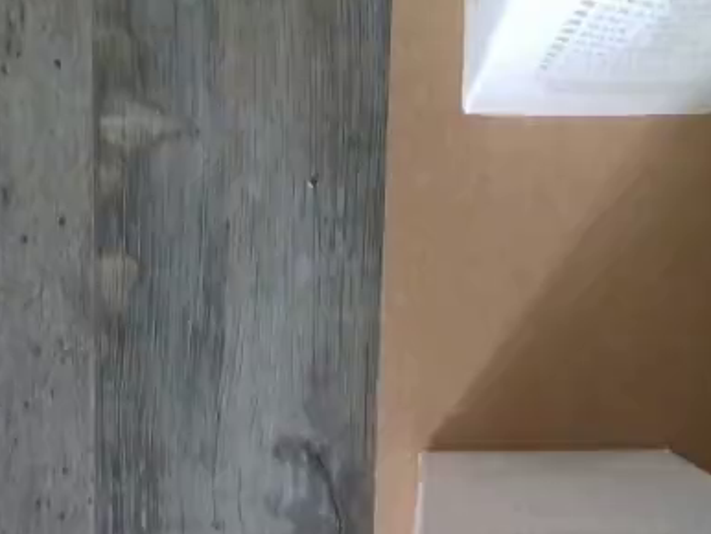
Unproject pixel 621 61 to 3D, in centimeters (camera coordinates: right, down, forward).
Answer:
(5.0, -3.8, 21.0)

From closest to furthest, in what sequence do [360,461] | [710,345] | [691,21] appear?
[691,21], [710,345], [360,461]

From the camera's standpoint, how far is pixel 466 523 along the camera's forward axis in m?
0.182

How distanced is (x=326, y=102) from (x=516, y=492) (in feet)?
0.586

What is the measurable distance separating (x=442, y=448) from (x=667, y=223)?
0.082 metres

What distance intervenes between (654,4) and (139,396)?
23.9 cm

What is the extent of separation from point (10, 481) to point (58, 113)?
0.118m

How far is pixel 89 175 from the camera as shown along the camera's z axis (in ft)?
1.179

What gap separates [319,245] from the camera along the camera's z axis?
1.174 ft

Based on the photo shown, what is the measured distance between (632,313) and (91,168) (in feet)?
0.582

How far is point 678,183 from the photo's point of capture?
0.283 metres

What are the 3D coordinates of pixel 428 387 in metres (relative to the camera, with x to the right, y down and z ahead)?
(0.019, 0.031, 0.286)

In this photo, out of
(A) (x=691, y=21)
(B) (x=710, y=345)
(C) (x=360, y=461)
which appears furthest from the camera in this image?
(C) (x=360, y=461)

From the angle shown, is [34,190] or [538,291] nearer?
[538,291]

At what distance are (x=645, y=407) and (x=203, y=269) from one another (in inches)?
5.87

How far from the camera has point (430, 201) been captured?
0.287m

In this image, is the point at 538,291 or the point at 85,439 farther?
the point at 85,439

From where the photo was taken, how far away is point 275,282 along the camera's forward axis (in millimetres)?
358

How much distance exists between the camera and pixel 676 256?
283 mm

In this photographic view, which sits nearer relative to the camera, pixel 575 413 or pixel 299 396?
pixel 575 413

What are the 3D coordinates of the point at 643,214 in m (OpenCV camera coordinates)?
(0.074, -0.013, 0.284)

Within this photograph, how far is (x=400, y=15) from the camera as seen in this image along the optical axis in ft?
0.951

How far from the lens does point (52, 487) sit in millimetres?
358
